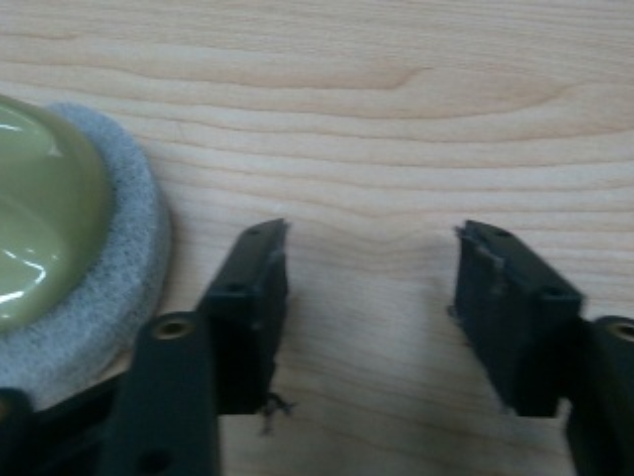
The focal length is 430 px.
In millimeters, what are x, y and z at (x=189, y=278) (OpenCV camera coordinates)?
(-34, 11, 117)

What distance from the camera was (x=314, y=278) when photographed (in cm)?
11.6

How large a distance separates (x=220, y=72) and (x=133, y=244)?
8.5 cm

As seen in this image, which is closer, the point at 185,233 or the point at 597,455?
the point at 597,455

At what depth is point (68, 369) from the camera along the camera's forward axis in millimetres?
91

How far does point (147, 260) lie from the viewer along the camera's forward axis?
100 millimetres

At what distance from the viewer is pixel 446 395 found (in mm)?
99

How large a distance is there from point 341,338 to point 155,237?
0.169ft

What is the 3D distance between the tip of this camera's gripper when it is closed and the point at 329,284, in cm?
1.1

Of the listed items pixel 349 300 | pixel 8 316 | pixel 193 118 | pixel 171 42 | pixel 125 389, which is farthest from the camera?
pixel 171 42

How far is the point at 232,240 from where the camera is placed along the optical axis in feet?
0.400

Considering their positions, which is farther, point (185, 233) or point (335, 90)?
point (335, 90)

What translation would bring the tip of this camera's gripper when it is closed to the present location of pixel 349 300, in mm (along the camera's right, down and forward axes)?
(-4, 10, 0)

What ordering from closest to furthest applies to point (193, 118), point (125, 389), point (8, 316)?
point (125, 389) < point (8, 316) < point (193, 118)

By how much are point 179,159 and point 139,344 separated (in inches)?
3.38

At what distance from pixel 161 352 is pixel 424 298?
7.1 centimetres

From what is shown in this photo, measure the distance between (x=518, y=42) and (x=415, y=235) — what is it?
0.100 meters

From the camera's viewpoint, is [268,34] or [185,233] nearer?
[185,233]

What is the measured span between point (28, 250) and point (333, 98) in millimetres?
103

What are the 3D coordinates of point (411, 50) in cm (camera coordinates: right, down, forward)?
(3.6, -7.1, 16.3)

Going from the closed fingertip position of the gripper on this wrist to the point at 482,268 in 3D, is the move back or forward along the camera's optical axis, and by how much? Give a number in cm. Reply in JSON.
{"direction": "back", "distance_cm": 3.1}

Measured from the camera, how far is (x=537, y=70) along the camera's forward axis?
155 millimetres

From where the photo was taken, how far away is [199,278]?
4.58 inches

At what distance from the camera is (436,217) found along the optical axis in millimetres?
124

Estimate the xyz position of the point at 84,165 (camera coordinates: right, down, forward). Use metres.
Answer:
(-0.053, -0.016, 0.099)

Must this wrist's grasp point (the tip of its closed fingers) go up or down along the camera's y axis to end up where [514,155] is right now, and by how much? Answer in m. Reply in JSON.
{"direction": "up", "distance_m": 0.033}

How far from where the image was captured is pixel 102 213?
10.0cm
